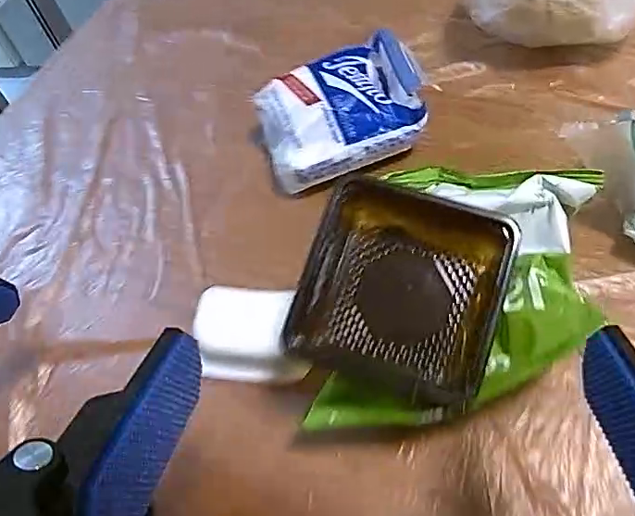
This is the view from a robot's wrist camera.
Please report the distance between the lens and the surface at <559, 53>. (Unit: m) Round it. Approximately 0.25 meters.
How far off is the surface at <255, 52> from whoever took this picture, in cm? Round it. Roughly 32 centimeters.
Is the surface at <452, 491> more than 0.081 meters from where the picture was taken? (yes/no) Yes.
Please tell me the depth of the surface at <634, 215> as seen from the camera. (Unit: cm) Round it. About 18 centimeters from the camera.
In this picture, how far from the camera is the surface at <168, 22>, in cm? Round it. Its depth is about 37 centimeters.
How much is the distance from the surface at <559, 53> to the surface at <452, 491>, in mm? ~208 millimeters
